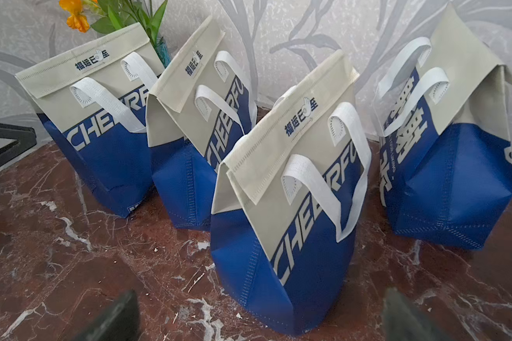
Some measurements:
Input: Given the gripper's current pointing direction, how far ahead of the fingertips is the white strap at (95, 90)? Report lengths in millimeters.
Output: About 300 millimeters
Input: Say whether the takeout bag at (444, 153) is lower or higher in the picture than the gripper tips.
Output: Higher
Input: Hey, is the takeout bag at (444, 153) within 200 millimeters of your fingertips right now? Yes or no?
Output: No
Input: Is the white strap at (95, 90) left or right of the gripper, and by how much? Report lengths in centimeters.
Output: Left by 23.3 centimeters
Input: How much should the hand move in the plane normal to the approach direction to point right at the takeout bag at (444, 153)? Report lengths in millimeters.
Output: Right by 227 millimeters, down by 59 millimeters
